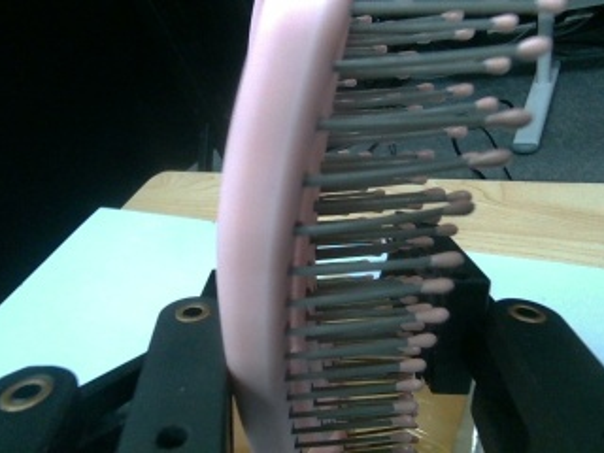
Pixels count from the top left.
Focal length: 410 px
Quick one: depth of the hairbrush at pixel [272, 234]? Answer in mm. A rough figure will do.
56 millimeters
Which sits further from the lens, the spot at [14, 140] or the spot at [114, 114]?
the spot at [114, 114]
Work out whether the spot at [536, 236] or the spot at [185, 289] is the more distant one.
the spot at [185, 289]
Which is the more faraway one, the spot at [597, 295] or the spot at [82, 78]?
the spot at [82, 78]
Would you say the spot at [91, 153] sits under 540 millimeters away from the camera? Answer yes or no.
no
